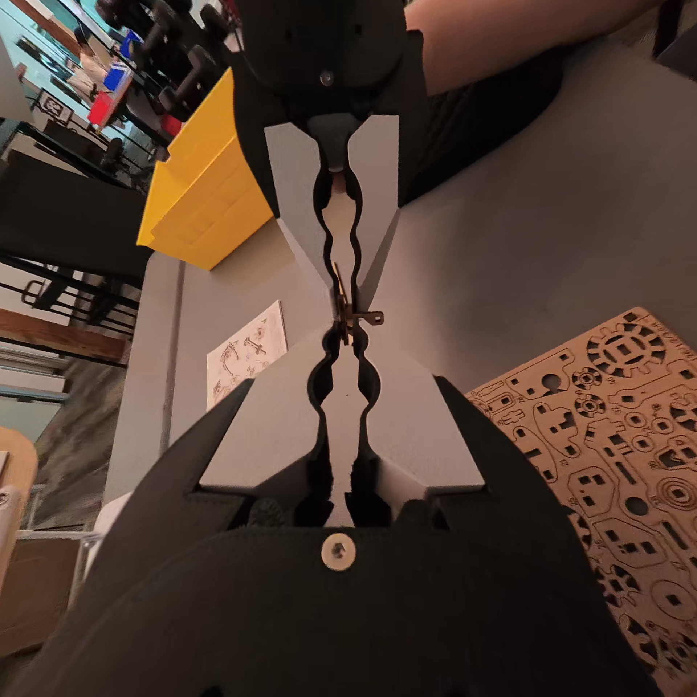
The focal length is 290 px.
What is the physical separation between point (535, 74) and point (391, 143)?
19.1 centimetres

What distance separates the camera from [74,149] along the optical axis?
3.301m

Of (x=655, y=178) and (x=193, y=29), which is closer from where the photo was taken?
(x=655, y=178)

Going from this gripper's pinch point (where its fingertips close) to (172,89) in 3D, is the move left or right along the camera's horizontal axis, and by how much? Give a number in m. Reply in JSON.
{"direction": "left", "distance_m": 0.474}

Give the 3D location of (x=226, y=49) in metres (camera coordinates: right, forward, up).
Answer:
(-0.375, 0.899, 0.919)

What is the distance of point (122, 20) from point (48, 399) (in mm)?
3894

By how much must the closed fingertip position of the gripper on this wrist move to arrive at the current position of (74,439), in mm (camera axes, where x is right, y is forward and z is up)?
(-2551, 2571, -861)

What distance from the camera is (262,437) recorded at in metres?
0.076

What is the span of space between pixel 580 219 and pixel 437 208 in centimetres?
10.8

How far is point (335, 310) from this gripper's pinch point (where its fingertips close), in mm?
11

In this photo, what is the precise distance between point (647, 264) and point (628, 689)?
203 millimetres

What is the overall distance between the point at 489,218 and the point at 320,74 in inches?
6.21

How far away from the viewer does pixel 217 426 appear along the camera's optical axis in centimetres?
7.9

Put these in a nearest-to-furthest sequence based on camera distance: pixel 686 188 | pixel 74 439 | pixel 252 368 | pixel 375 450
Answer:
pixel 375 450
pixel 686 188
pixel 252 368
pixel 74 439

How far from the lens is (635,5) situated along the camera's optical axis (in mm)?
208

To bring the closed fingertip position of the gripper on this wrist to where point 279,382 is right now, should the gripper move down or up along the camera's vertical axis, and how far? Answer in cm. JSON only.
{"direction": "down", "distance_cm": 2.5}

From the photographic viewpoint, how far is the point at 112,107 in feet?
9.911

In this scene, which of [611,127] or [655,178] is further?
[611,127]

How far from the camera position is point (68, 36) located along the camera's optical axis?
3.881 meters

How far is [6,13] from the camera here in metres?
3.984

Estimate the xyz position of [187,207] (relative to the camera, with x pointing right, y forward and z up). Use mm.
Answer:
(-207, 377, 182)

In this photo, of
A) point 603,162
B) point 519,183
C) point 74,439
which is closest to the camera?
point 603,162

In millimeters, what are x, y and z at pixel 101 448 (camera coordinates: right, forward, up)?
(-1948, 2306, -786)

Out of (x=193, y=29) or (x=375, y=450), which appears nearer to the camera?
(x=375, y=450)

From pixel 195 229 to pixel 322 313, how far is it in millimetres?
253

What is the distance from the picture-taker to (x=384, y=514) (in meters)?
0.202

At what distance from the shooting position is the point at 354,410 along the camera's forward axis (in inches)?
9.56
